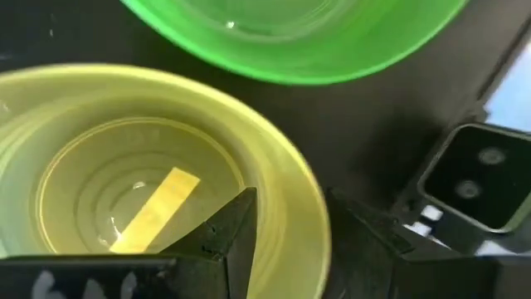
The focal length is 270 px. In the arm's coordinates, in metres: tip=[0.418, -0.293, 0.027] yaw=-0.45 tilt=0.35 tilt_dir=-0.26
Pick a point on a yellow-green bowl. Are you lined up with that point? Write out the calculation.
Yellow-green bowl: at (124, 166)
Going straight down, the gripper lands at: (292, 198)
Gap right in the picture ≈ -0.064 m
Gap up in the picture ≈ 0.011 m
Picture right, in the arm's axes = (cos(yaw), sin(yaw)) = (cos(-0.45), sin(-0.45)) = (0.900, -0.435)
Picture up, in the arm's axes = (-sin(yaw), cos(yaw)) = (0.435, 0.900)
Move = gap right × picture right + gap up × picture up = -0.064 × (0.900, -0.435) + 0.011 × (0.435, 0.900) = (-0.053, 0.038) m
Target = tip + move = (0.418, -0.293) + (-0.053, 0.038) = (0.365, -0.255) m
Length of the move = √((-0.053)² + 0.038²) = 0.065 m
Lined up (within 0.02 m)? 0.065 ≥ 0.02, so no
